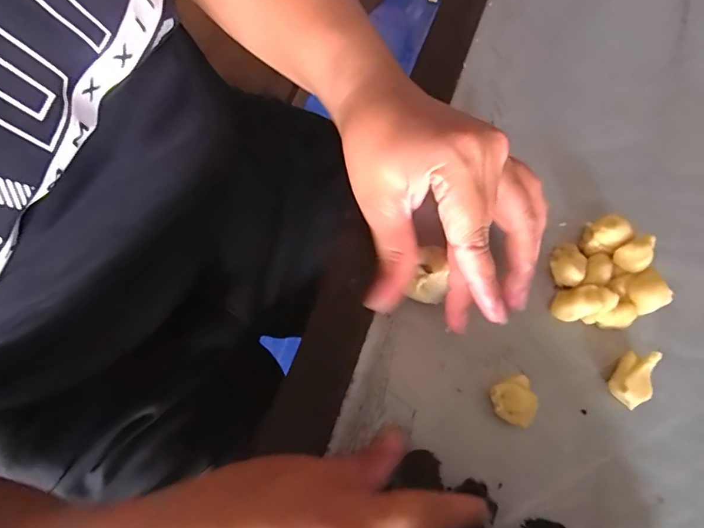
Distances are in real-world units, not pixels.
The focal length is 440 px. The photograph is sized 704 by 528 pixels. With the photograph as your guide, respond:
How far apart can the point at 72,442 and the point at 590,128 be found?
448 mm

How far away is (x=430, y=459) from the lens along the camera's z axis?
0.232 metres

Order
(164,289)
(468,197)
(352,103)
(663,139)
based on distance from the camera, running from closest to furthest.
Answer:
(468,197), (352,103), (663,139), (164,289)

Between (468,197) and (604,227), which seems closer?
(468,197)

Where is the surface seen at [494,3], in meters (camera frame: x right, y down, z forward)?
(0.116, -0.211, 0.360)

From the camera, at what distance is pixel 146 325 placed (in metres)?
0.384

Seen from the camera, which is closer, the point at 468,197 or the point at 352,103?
the point at 468,197

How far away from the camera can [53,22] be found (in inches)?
7.87

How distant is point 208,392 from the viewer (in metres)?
0.383

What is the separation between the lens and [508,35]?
0.348m

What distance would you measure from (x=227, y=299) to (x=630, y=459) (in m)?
0.336

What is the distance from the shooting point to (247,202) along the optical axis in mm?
420

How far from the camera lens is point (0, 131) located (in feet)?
0.638

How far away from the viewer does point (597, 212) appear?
0.294 metres

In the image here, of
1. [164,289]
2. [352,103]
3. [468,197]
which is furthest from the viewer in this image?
[164,289]

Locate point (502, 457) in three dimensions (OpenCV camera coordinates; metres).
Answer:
(0.087, 0.111, 0.244)

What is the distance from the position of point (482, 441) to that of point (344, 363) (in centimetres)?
18.8

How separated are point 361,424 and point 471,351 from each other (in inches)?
3.17

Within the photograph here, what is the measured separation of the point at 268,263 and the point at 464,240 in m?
0.245

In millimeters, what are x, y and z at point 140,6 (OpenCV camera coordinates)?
(-110, -135, 238)

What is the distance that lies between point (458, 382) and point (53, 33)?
26.7 cm

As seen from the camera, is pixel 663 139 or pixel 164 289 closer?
pixel 663 139

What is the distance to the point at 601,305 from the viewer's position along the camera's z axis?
0.255 meters
